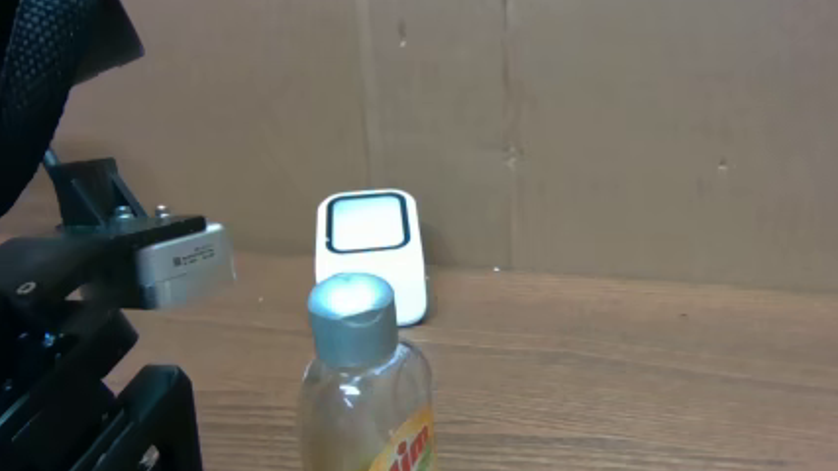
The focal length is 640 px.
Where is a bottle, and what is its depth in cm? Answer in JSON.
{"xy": [367, 430], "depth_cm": 23.4}
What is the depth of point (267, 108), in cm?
65.6
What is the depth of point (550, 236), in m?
0.632
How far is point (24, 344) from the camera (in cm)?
17.7
